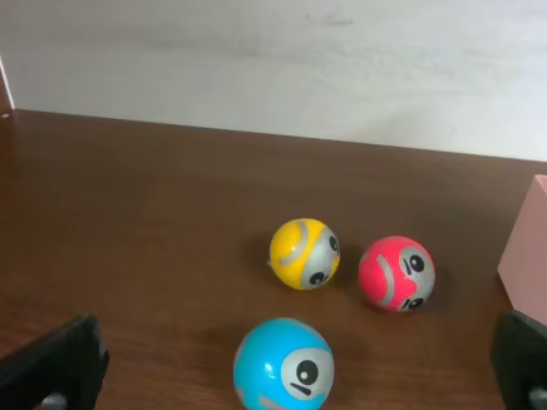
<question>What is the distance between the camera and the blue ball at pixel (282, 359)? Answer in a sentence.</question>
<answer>I'd estimate 8.7 inches.</answer>
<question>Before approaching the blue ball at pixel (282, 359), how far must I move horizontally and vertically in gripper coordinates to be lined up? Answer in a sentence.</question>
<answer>Go 0.4 inches to the left and 4.2 inches down.</answer>
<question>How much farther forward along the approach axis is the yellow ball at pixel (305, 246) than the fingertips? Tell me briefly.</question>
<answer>7.8 inches ahead.</answer>
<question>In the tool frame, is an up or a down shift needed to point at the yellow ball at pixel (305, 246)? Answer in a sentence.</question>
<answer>Move the gripper down.</answer>
